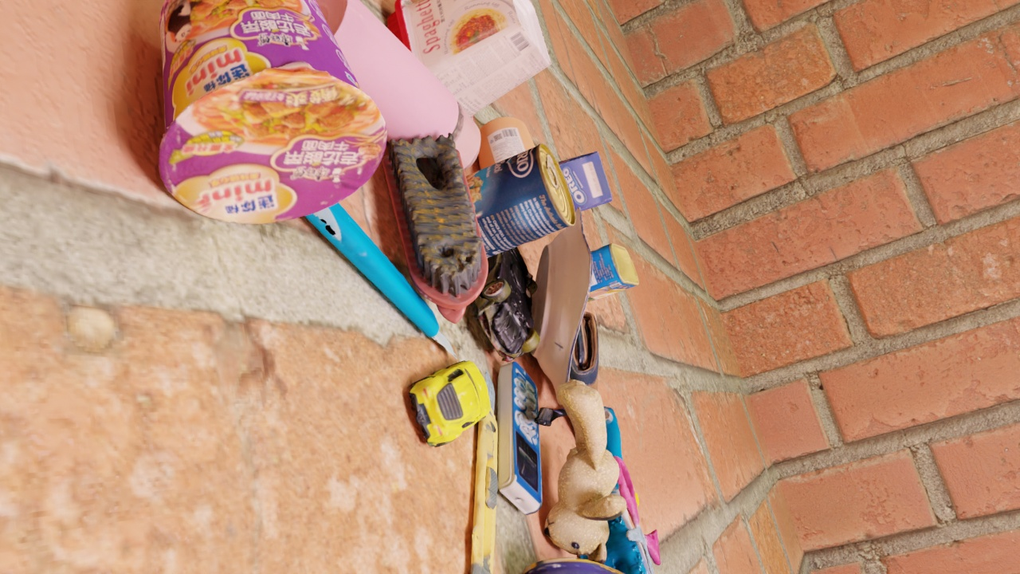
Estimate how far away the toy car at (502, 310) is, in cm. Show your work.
Edge pixels: (489, 257), (531, 352)
Physical span across the line of sight ~ 9.6 cm
Span in the image = sqrt((531 - 489)**2 + (352 - 257)**2) = 104 px
Focal length ~ 730 px
Distance = focal length * physical span / span in the image = 730 * 9.6 / 104 = 67.4 cm
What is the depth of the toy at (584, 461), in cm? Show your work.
Edge pixels: (592, 387), (577, 556)
Physical span across the line of sight ~ 14.3 cm
Span in the image = sqrt((592 - 577)**2 + (556 - 387)**2) = 170 px
Distance = focal length * physical span / span in the image = 730 * 14.3 / 170 = 61.4 cm
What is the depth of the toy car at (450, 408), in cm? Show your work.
Edge pixels: (415, 418), (487, 384)
Physical span across the line of sight ~ 5.8 cm
Span in the image = sqrt((487 - 415)**2 + (418 - 384)**2) = 80 px
Distance = focal length * physical span / span in the image = 730 * 5.8 / 80 = 52.9 cm
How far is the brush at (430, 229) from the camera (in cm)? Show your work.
Edge pixels: (413, 138), (459, 321)
Physical span across the line of sight ~ 14.4 cm
Span in the image = sqrt((459 - 413)**2 + (321 - 138)**2) = 189 px
Distance = focal length * physical span / span in the image = 730 * 14.4 / 189 = 55.6 cm
